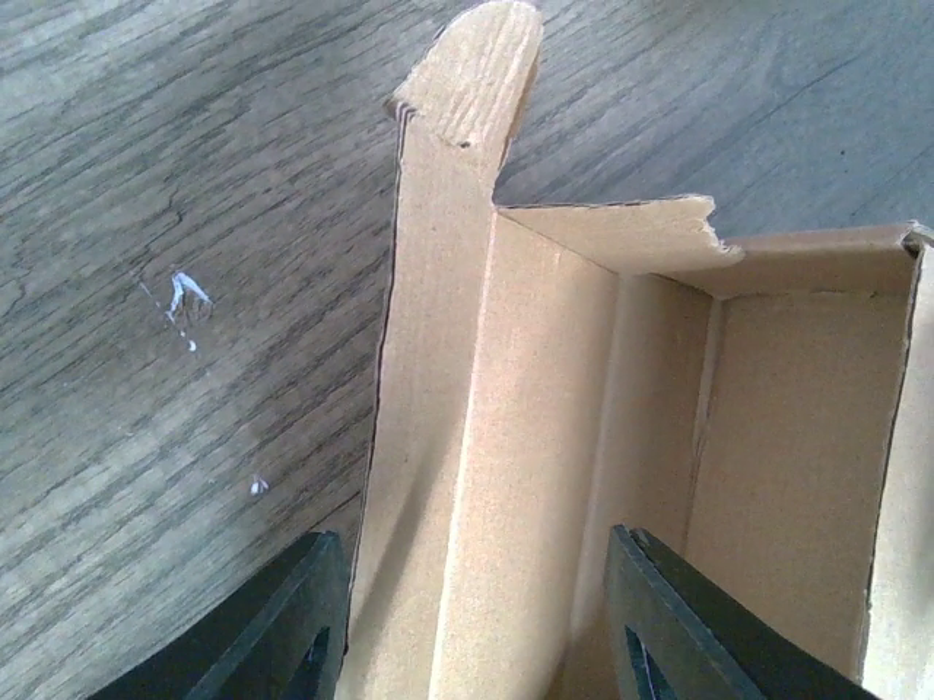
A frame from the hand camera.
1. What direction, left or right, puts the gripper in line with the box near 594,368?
right
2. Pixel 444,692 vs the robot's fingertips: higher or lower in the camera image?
Lower
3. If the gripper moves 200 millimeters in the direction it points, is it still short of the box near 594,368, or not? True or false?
False
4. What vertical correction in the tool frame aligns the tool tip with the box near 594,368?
Down by 23 millimeters
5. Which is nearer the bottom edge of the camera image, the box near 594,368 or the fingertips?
The fingertips
